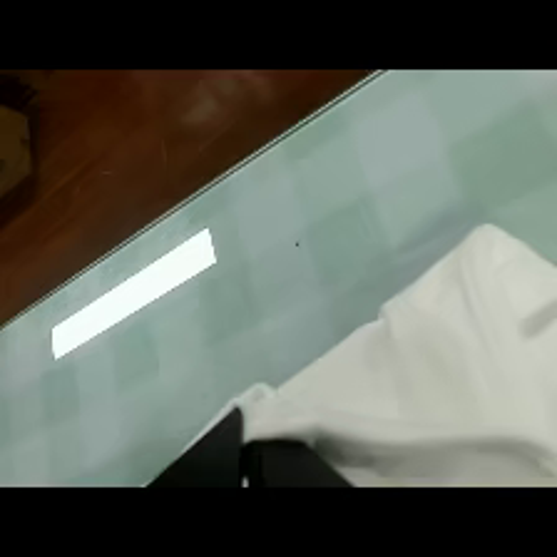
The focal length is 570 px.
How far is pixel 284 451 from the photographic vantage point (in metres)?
0.152

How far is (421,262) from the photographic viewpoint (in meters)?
0.267

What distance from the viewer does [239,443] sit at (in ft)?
0.527

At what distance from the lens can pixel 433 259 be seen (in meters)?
0.264
